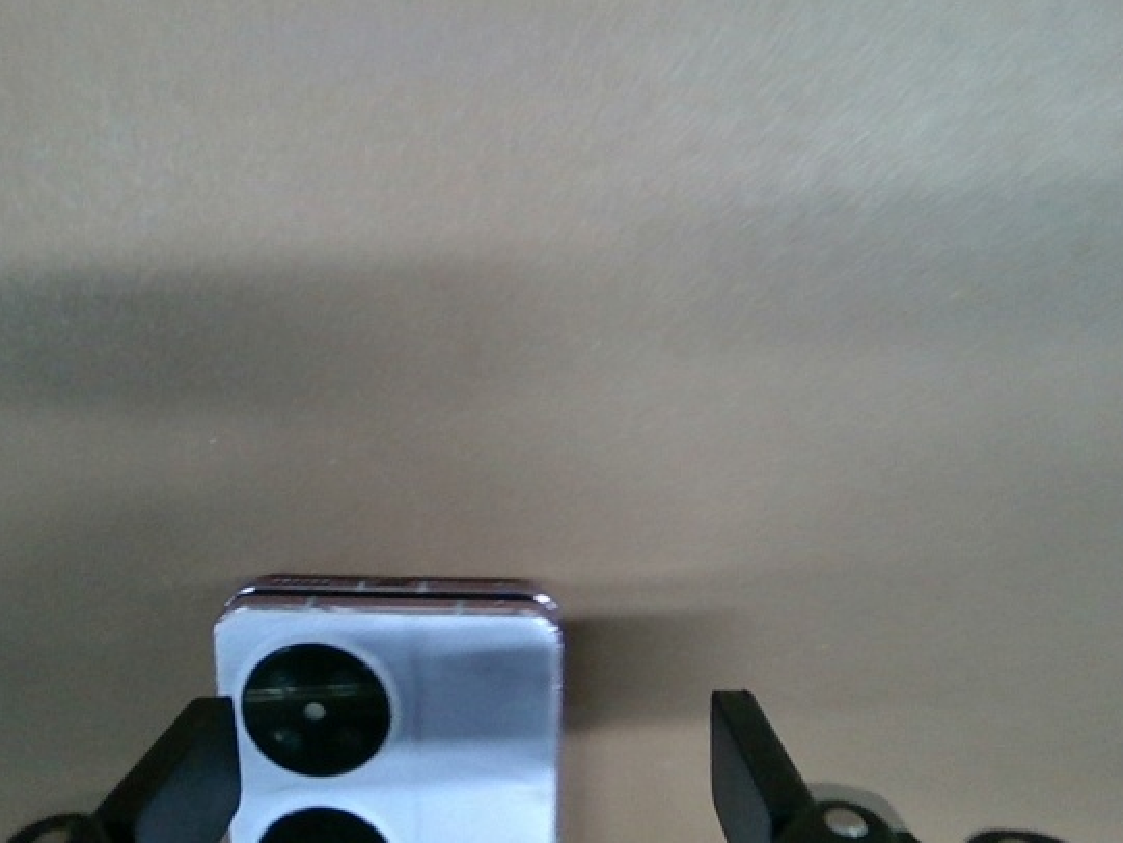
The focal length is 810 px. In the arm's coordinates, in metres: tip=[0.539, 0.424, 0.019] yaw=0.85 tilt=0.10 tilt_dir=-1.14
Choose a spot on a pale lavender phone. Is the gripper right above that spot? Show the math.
Pale lavender phone: pixel (393, 746)
Spot straight below the gripper: (478, 688)
Error right in the image ≈ -0.019 m
Error up in the image ≈ -0.014 m
Image right, in the arm's axes = (cos(yaw), sin(yaw)) = (cos(0.85), sin(0.85)) = (0.660, 0.751)
Image up, in the arm's axes = (-sin(yaw), cos(yaw)) = (-0.751, 0.660)
Move = error right * image right + error up * image up = -0.019 * (0.660, 0.751) + (-0.014) * (-0.751, 0.660) = (-0.002, -0.024) m
Target = tip + move = (0.539, 0.424) + (-0.002, -0.024) = (0.537, 0.400) m
Length of the move = sqrt((-0.002)^2 + (-0.024)^2) = 0.024 m
Lined up (within 0.02 m)? 0.024 >= 0.02, so no
